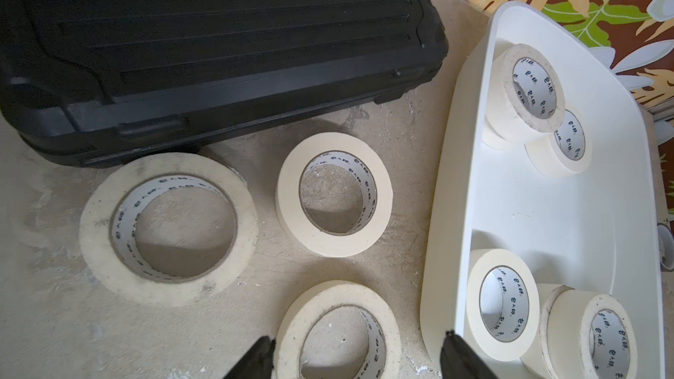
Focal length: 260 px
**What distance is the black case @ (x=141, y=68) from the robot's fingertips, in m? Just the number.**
0.213

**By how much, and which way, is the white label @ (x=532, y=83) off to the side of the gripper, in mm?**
right 242

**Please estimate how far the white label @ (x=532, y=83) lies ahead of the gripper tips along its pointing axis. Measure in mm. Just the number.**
338

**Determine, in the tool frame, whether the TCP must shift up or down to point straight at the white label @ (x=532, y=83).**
up

